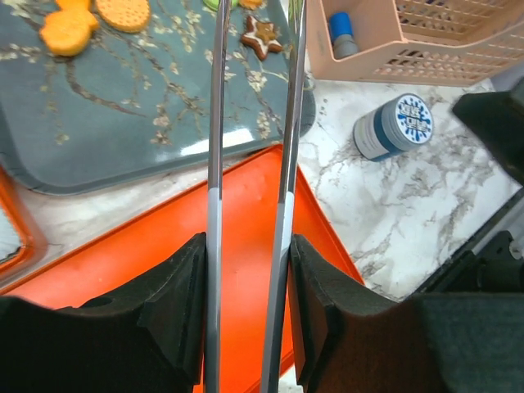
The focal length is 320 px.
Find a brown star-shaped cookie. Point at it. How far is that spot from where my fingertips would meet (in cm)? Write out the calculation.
Where the fingertips would meet: at (250, 241), depth ≈ 14.9 cm
Brown star-shaped cookie: at (259, 36), depth ≈ 35.8 cm
Forward = object depth - fingertip depth = 35.8 - 14.9 = 20.9 cm
Right of the fingertips ≈ 0.0 cm
Down from the fingertips ≈ -20.3 cm
Distance = √(forward² + right² + down²) = √(20.9² + 0.0² + (-20.3)²) = 29.1 cm
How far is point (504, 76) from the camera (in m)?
0.574
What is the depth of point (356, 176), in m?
0.408
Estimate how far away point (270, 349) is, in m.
0.116
